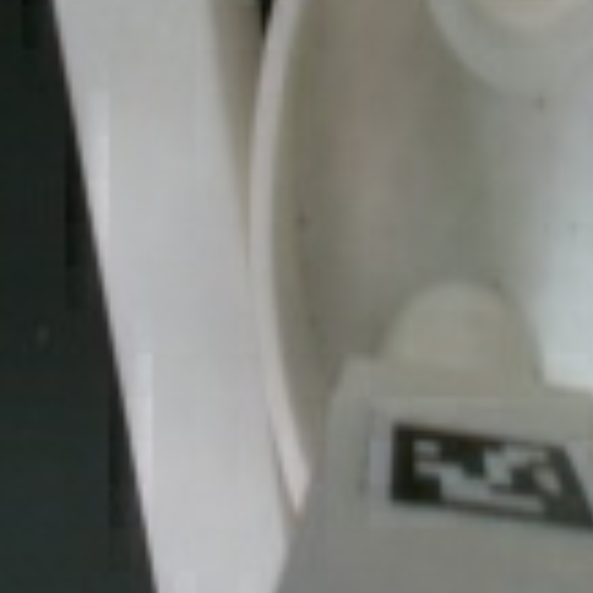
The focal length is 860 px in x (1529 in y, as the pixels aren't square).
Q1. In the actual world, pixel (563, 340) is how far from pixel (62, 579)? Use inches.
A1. About 3.9 inches, straight-line.

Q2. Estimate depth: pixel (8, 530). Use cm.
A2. Roughly 17.6 centimetres.

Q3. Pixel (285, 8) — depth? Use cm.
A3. Approximately 11.6 centimetres.

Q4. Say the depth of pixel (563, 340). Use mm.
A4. Approximately 142 millimetres.

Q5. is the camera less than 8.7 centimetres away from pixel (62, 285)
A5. no

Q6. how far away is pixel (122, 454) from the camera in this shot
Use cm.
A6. 16.9 centimetres.

